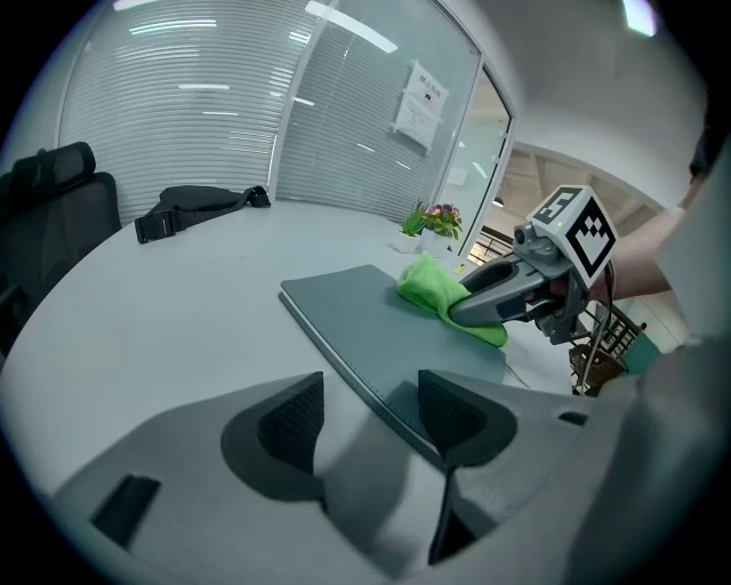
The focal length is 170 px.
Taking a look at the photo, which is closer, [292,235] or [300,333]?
[300,333]

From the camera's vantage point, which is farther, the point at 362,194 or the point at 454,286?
the point at 362,194

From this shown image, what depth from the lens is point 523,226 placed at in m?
0.145

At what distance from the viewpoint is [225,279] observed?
0.533ft

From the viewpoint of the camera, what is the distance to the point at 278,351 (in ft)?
0.381

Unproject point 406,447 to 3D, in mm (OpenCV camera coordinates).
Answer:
(23, 95, 81)

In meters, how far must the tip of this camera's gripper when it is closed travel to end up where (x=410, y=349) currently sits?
0.038

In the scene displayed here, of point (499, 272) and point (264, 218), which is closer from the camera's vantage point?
point (499, 272)

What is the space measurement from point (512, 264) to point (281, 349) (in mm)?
245

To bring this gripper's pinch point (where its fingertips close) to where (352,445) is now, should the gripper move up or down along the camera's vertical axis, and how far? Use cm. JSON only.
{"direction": "down", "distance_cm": 3.5}

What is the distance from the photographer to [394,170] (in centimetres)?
88.7

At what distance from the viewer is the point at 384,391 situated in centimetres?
10.0

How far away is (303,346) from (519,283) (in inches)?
7.84

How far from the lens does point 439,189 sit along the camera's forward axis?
112.5 centimetres

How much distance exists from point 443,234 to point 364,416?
1.442ft

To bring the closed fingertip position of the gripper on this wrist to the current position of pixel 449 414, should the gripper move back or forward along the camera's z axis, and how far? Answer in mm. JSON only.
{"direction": "back", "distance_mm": 51}

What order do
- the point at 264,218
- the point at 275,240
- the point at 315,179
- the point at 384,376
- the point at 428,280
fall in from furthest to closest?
the point at 315,179 > the point at 264,218 > the point at 275,240 > the point at 428,280 > the point at 384,376

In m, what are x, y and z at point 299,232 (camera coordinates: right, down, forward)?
(-0.150, -0.124, 0.353)

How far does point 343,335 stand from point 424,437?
0.290 feet

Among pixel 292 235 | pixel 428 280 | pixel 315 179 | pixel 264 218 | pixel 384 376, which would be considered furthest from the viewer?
pixel 315 179

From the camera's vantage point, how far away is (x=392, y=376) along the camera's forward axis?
11.0cm

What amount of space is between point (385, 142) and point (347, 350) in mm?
1051

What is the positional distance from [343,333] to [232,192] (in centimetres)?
66.2

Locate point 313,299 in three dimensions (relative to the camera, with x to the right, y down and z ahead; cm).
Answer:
(-5.1, 1.0, 15.7)

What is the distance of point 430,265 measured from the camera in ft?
0.565

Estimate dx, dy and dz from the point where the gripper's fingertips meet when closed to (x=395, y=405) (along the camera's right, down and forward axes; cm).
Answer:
(0.9, 1.8, -1.7)

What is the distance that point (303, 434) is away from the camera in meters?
0.062
